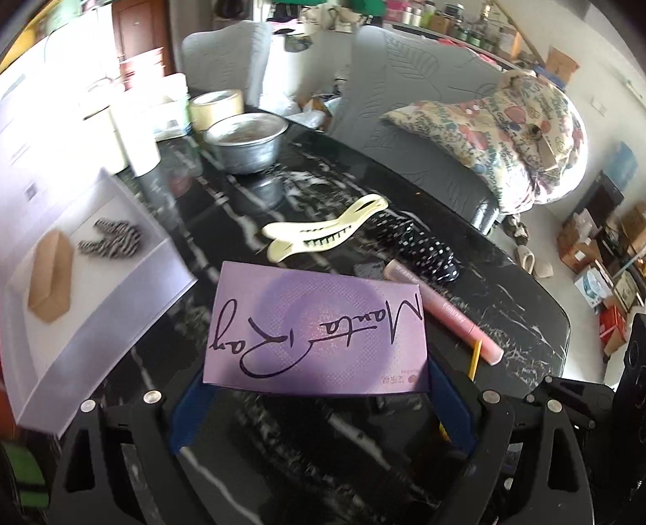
Prompt: Hey, which is nearer the camera, the black marble table at (507,307) or the point at (113,324)?
Response: The point at (113,324) is closer.

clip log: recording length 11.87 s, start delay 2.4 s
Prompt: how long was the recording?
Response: the recording was 11.87 s long.

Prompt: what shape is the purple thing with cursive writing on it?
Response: rectangular

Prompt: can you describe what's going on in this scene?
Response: a gripper is reaching over a dark, glossy marble-look table with a purple box between its jaws. a pale yellow hair clip, a pink tube, an open box and a metal container are also on the table. grey chairs, a floral fabric item and cluttered shelves are in the background.

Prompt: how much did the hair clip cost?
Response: can't tell from the photo

